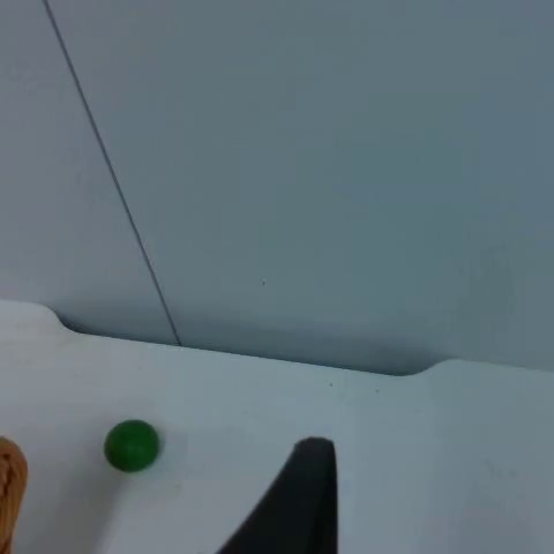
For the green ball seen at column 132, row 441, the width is 1.7 inches.
